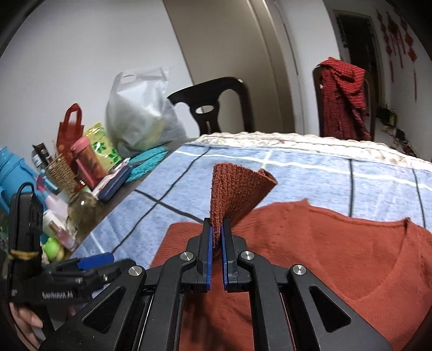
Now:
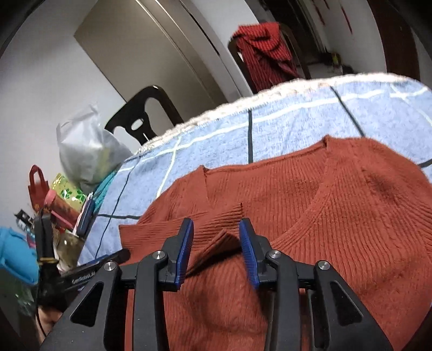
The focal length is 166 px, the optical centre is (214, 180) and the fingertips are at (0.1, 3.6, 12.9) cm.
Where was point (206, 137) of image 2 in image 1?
[306, 166]
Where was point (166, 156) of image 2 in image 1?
[253, 165]
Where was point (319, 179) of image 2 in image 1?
[397, 254]
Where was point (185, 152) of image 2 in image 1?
[279, 172]
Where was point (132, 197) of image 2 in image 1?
[196, 192]
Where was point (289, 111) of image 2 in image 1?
[383, 178]
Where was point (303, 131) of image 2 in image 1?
[391, 204]
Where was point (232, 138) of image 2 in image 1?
[335, 182]
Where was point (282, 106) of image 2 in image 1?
[379, 170]
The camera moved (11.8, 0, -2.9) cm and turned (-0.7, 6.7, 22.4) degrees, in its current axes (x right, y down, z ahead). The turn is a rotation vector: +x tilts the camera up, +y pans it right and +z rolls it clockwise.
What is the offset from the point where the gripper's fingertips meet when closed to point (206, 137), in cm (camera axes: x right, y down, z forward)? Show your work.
Match in image 1: (306, 166)
Lens distortion: too large to triangulate
Depth by eye ≈ 28.5 cm
Right of the camera ≈ -1.3 cm
Down from the camera ≈ -7.6 cm
From the fingertips = (right, down, depth) − fingertips = (-1.3, -7.6, 28.5) − (0.1, 3.6, 12.9) = (-1.4, -11.2, 15.6) cm
Is that point where the fingertips would close? no
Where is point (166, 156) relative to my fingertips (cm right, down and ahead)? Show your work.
Match in image 1: (253, 165)
Lens distortion: small
Without the rotation = (253, 165) rotated by (0.7, -6.7, -22.4) degrees = (225, 153)
Disparity in x = 225 − 166 = 59 px
Pixels from centre = 225 − 214 = 11 px
Depth = (focal length × move right − pixels from centre × move ahead) ÷ disparity = (166 × 11.8 − 11 × (-2.9)) ÷ 59 = (1958.8 − (-31.9)) ÷ 59 = 1990.7 ÷ 59 = 33.7 cm
Right of the camera ≈ -9.9 cm
Down from the camera ≈ -4.9 cm
From the fingertips = (right, down, depth) − fingertips = (-9.9, -4.9, 33.7) − (0.1, 3.6, 12.9) = (-10.0, -8.5, 20.8) cm
Is that point where the fingertips would close? no
